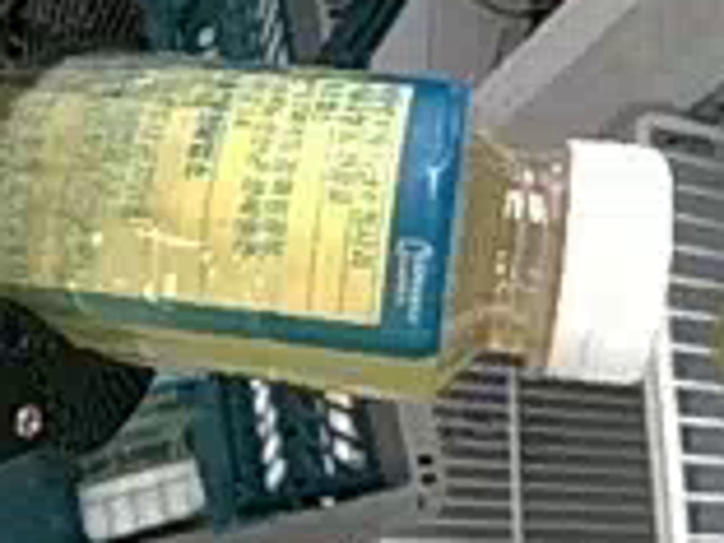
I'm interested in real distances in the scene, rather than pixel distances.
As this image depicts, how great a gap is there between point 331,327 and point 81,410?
0.150ft

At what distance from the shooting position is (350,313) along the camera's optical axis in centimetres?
15.0

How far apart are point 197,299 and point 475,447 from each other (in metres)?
0.810

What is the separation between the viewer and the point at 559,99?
505mm

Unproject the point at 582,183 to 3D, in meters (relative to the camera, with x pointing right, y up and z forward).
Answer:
(0.035, 0.014, 0.155)

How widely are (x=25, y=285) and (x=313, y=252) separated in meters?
0.045

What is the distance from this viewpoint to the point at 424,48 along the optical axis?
4.732ft

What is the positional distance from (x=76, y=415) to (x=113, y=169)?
4.1 centimetres

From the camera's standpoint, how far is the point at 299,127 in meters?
0.153

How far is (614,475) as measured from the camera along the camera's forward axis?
0.979 meters

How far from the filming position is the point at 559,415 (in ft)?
3.200

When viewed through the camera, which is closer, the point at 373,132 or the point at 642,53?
the point at 373,132

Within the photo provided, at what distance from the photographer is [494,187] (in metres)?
0.157

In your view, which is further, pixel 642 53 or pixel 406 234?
pixel 642 53

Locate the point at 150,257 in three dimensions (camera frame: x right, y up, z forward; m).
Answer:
(-0.031, 0.002, 0.153)

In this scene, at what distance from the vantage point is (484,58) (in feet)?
4.852

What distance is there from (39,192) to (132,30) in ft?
0.128

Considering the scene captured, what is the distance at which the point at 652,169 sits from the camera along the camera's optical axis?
158 mm

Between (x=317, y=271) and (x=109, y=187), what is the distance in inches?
1.33

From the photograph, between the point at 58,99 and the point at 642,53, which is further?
the point at 642,53

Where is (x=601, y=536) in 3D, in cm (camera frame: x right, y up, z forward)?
(22.6, -24.8, 95.4)
